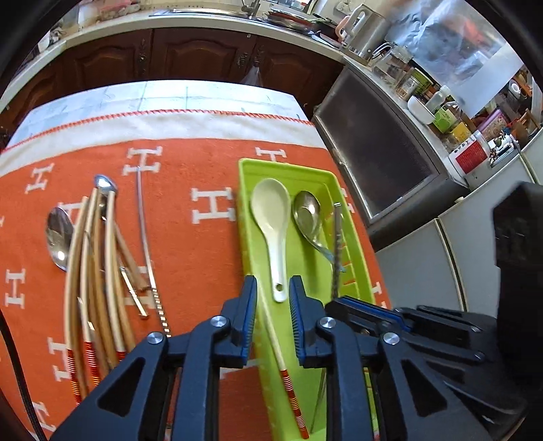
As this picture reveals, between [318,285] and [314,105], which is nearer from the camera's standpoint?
[318,285]

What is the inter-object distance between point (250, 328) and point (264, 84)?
870 mm

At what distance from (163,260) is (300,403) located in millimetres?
192

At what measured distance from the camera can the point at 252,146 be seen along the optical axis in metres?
0.278

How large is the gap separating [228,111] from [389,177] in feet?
1.674

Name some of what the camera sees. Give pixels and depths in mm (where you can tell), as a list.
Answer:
- orange cloth [204,163]: 236 mm
- green tray [246,210]: 172 mm
- thin metal chopstick [142,224]: 177 mm
- metal spoon [59,237]
- grey cupboard [380,153]: 575 mm
- wooden chopstick [277,343]: 169 mm

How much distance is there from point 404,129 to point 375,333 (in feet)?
2.031

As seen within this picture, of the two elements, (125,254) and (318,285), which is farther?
(318,285)

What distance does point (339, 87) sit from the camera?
2.215 feet

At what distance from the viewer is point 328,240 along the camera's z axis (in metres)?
0.241

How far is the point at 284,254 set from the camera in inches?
8.34

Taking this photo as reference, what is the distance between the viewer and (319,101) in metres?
0.831

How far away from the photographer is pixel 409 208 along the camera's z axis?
0.514m

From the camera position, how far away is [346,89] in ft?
2.121

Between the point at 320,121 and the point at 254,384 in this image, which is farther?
the point at 320,121

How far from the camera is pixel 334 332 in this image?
0.236ft

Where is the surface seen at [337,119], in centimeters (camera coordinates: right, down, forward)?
(27.0, -44.4, 72.0)

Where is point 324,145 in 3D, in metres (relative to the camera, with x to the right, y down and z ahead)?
(0.097, -0.152, 0.346)
